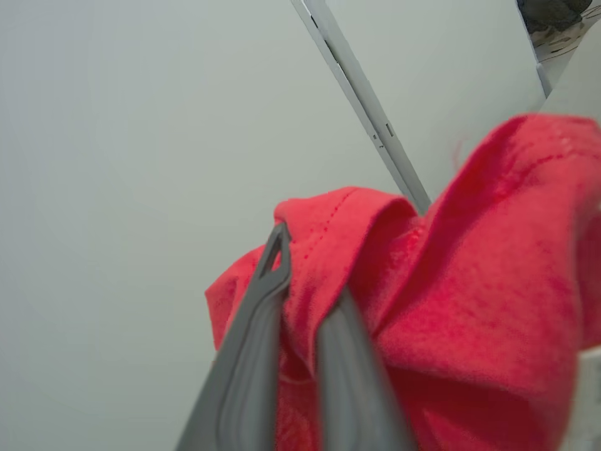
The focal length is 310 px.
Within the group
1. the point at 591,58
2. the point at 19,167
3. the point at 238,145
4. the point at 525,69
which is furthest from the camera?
the point at 525,69

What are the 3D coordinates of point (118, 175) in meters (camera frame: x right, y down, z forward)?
(-0.265, -0.074, 0.427)

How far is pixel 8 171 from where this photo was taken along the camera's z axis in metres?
0.353

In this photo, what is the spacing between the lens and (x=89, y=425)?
0.414m

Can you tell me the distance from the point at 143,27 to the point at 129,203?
0.890 ft

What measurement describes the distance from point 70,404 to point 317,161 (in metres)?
0.575

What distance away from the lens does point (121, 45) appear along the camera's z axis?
421 millimetres

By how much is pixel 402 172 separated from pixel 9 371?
82.6cm

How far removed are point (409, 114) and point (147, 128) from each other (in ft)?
2.094

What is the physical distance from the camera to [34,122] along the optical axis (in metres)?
0.366

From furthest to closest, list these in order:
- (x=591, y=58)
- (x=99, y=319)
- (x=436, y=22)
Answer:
(x=436, y=22) → (x=591, y=58) → (x=99, y=319)

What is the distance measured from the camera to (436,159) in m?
0.850

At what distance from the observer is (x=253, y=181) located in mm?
555

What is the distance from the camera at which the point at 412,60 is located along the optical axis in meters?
0.798

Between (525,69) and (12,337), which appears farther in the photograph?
(525,69)

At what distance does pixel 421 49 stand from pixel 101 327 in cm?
96.7

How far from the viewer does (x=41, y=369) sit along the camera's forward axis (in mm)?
380

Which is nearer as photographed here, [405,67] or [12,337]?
[12,337]

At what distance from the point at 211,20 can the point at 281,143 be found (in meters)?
0.243

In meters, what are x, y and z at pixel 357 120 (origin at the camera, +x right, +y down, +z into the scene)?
(0.134, -0.245, 0.702)

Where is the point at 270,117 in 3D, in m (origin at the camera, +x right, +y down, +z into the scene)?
(-0.056, -0.208, 0.573)

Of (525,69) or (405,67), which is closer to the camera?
(405,67)

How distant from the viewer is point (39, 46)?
1.196 ft
